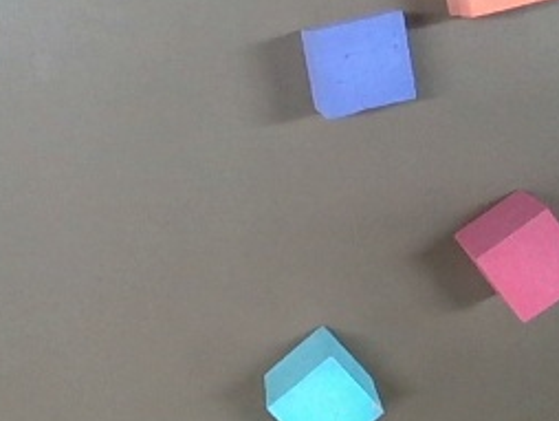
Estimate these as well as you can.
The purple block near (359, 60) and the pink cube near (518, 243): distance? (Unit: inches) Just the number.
6.5
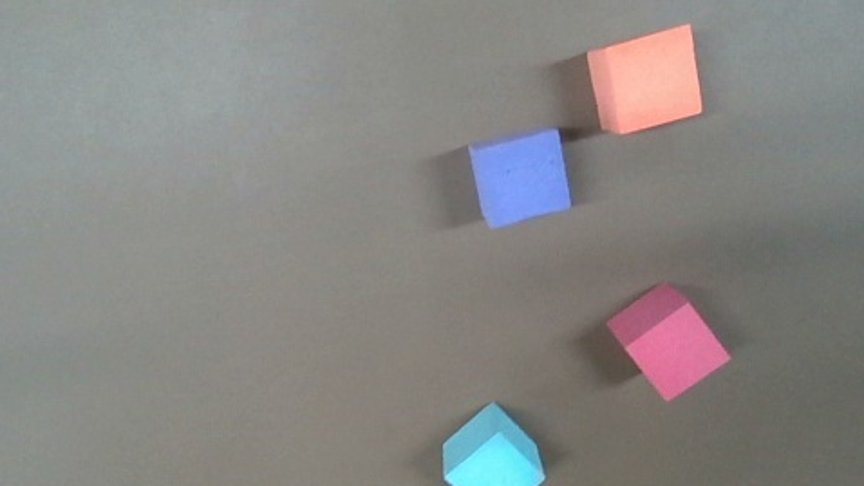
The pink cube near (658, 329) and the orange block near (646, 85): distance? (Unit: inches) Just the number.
7.2
